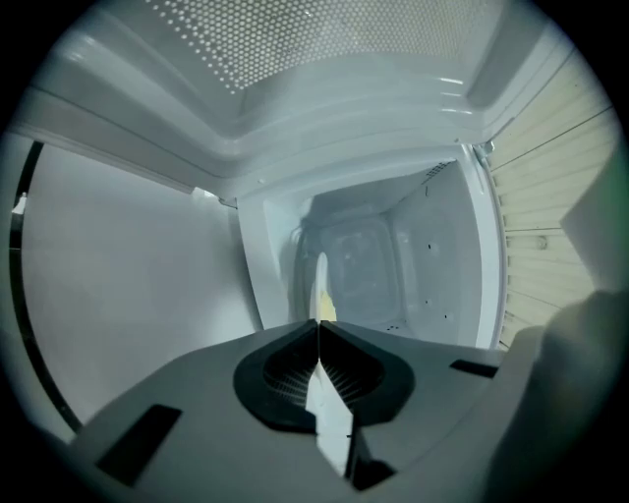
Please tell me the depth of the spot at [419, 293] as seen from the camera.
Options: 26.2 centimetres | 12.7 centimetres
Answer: 26.2 centimetres
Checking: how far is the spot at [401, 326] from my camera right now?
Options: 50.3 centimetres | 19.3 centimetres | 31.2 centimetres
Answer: 31.2 centimetres
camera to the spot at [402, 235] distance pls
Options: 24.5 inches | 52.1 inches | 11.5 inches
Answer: 11.5 inches
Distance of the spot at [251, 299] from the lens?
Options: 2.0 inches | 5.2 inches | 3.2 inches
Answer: 5.2 inches
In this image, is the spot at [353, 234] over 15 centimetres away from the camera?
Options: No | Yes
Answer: Yes
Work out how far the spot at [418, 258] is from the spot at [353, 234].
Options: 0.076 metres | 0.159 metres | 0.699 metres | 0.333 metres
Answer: 0.159 metres
